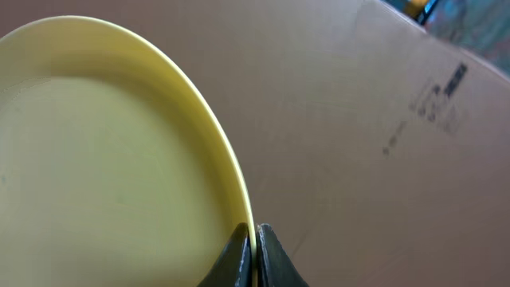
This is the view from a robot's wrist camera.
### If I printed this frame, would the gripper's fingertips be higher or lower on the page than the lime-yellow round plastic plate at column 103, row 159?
Lower.

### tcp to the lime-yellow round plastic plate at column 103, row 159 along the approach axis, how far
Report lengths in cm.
Approximately 5.2 cm.

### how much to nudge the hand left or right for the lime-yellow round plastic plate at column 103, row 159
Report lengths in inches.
Left by 3.2 in.

